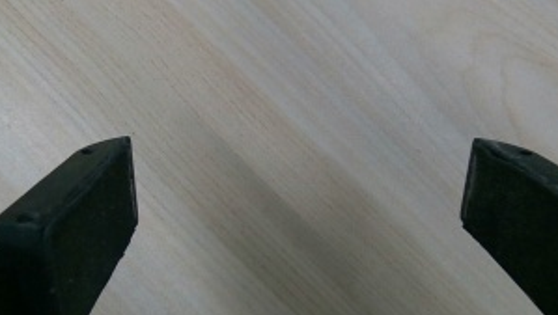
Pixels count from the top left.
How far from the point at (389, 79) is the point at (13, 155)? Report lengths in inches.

5.1 in

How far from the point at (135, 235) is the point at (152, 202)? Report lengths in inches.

0.5 in

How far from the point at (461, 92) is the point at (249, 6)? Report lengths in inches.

3.1 in

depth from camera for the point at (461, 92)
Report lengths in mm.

140 mm

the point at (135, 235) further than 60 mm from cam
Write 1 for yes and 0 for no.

1

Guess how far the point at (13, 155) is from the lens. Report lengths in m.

0.130 m

